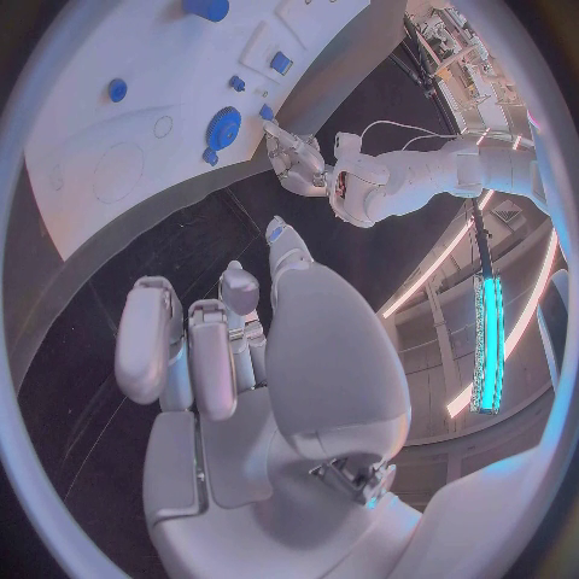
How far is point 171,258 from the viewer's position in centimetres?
61.9

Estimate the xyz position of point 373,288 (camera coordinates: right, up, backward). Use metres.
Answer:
(0.683, 0.001, -1.134)

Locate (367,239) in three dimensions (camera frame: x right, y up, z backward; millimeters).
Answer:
(573, 273, -1013)

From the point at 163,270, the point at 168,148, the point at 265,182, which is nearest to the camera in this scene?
the point at 168,148

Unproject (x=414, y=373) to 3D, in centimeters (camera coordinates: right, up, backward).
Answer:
(233.6, -120.9, -220.9)

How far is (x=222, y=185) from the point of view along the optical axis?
34.0 centimetres

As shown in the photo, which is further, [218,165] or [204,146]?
[218,165]

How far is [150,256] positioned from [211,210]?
1.166 feet

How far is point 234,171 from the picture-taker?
34.4cm

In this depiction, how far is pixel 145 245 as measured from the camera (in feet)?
1.772

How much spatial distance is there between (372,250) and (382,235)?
4.53 inches

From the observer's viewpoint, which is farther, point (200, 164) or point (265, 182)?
point (265, 182)

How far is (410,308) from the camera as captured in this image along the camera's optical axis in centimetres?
277.7

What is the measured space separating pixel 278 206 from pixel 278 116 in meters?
0.708

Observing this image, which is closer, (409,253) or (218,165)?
(218,165)

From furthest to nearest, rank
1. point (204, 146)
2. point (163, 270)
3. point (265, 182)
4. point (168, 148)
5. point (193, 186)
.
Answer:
point (265, 182) > point (163, 270) > point (193, 186) > point (204, 146) > point (168, 148)

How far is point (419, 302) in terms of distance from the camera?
8.735ft

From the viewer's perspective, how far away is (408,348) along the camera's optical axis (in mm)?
2394

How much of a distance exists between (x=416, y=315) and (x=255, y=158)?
3.538 metres

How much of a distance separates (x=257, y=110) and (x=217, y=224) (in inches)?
24.61

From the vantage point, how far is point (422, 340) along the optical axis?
7.124 feet

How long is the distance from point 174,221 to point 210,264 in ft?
0.795

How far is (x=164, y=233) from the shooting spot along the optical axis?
1.950ft
